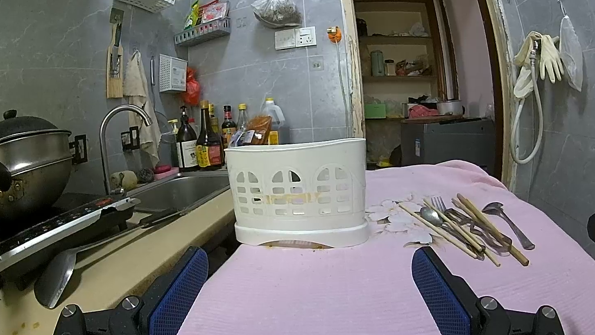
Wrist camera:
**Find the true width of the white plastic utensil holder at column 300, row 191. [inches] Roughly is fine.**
5

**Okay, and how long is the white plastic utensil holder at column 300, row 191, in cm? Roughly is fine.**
17

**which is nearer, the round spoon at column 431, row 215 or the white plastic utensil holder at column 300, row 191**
white plastic utensil holder

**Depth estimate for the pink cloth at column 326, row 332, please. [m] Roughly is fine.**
0.17

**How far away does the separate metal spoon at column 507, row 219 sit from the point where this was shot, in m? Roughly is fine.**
0.29

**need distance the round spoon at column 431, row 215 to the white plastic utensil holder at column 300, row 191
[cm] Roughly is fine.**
21

